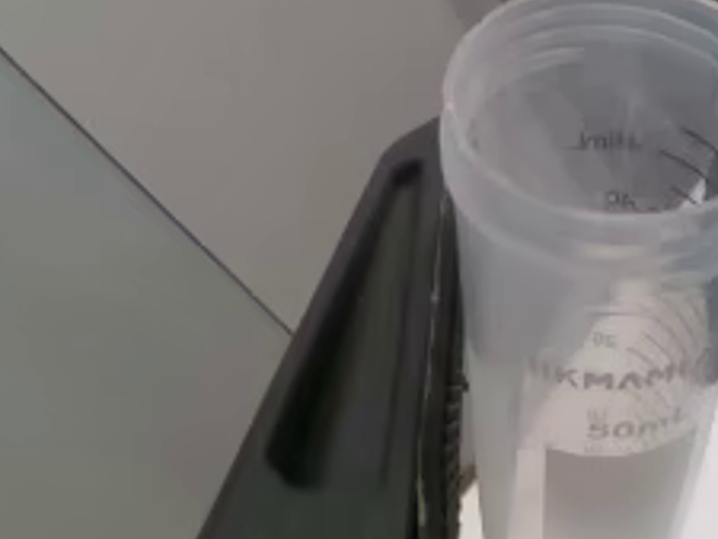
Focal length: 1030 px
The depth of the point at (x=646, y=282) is 9.3 cm.
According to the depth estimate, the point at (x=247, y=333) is 117.9 cm from the camera.
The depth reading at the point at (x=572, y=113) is 11.3 cm.
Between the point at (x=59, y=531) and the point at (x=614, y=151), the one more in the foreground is the point at (x=614, y=151).
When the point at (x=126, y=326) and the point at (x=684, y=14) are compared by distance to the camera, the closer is the point at (x=684, y=14).
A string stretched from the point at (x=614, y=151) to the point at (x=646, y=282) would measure 2.7 cm.
